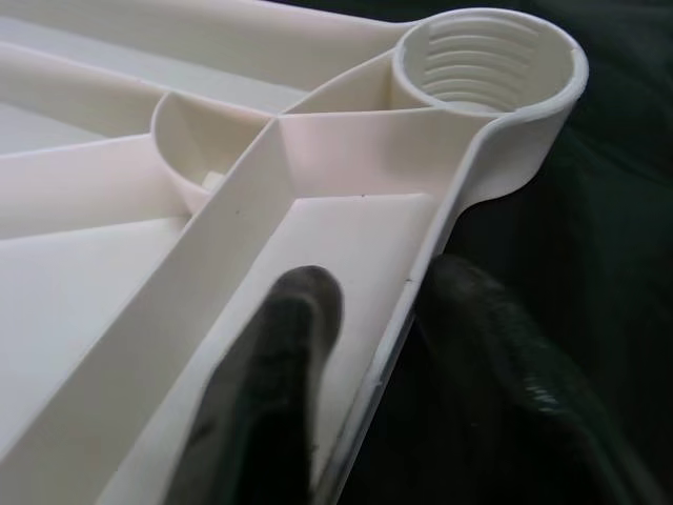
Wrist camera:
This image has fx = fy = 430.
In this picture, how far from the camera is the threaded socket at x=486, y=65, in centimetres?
Approximately 14.9 cm.
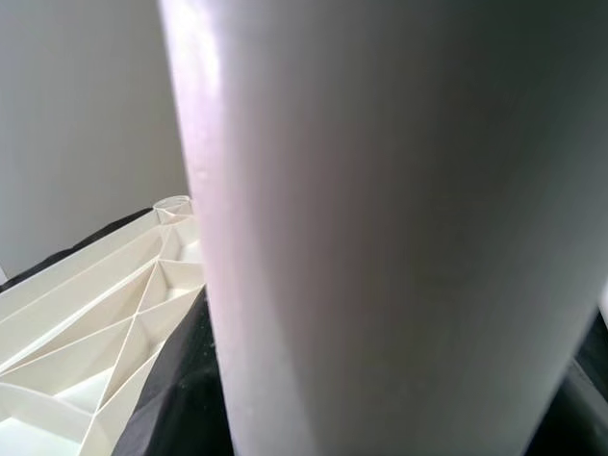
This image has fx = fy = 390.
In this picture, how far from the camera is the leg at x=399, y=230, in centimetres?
Approximately 4.6 cm.
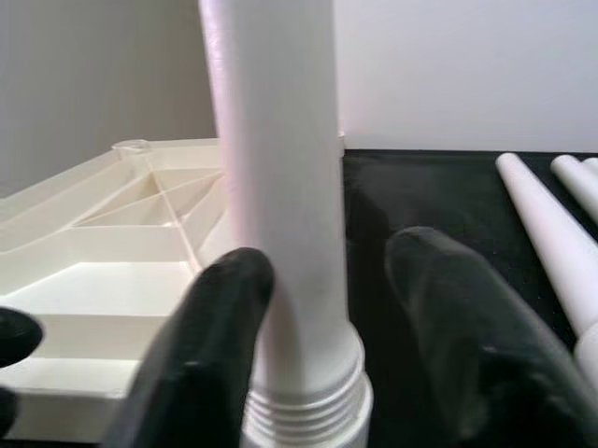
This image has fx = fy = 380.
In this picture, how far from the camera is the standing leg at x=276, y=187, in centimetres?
Approximately 9.7 cm.
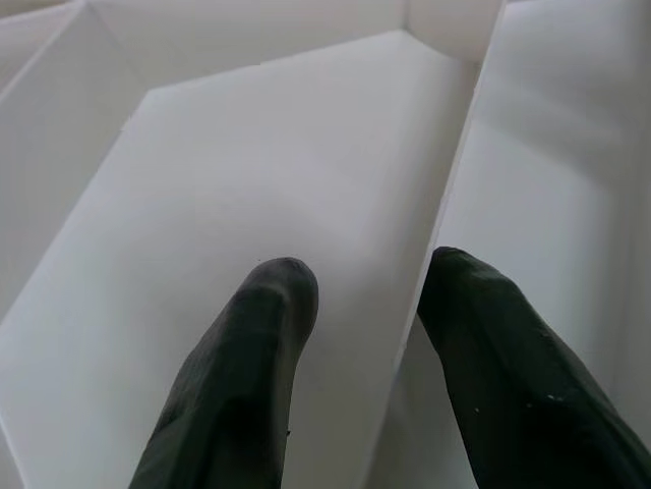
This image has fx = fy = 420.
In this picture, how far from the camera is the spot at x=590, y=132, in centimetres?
Approximately 15.3 cm.
